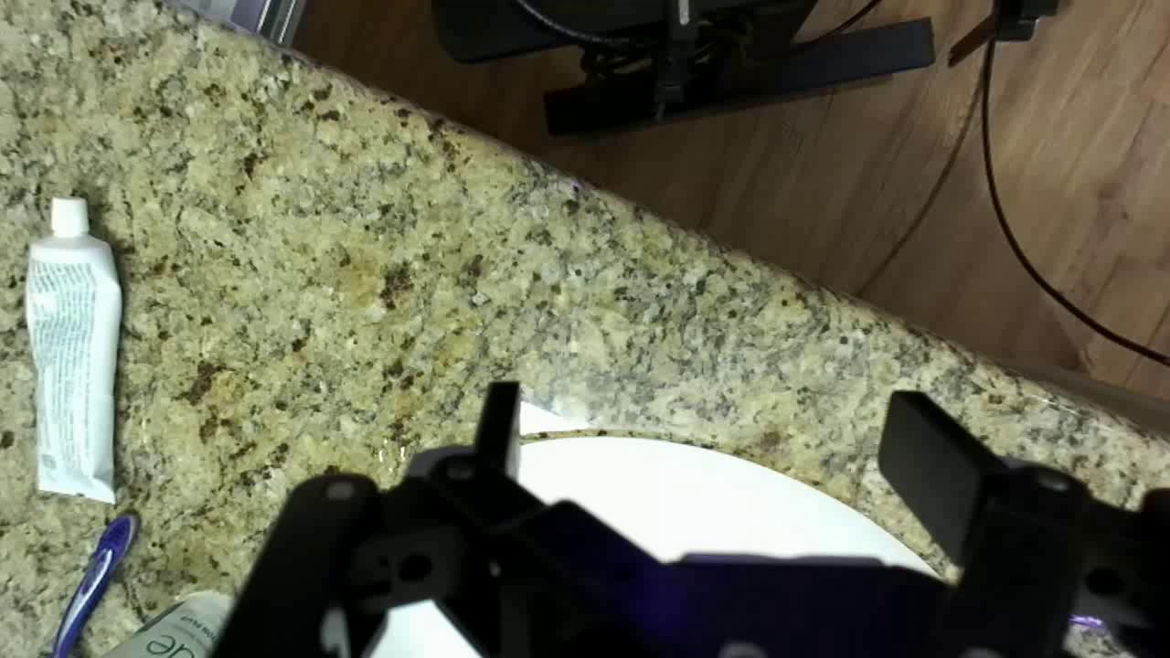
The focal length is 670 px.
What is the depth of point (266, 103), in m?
0.361
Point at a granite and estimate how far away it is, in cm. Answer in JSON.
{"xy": [371, 266], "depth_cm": 36.4}
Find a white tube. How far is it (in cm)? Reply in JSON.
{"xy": [70, 291], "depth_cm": 36.8}
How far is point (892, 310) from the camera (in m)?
1.181
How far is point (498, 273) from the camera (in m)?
0.356
